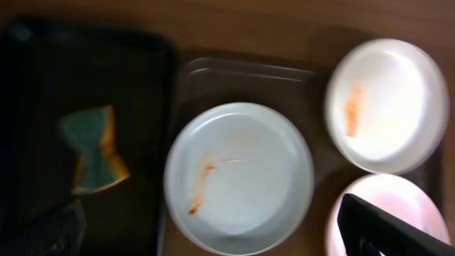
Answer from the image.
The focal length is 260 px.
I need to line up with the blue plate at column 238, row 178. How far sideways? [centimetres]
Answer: Approximately 3.3 cm right.
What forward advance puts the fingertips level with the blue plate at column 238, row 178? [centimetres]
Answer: Estimated 20.1 cm.
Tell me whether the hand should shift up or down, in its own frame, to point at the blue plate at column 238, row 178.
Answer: Move the gripper down.
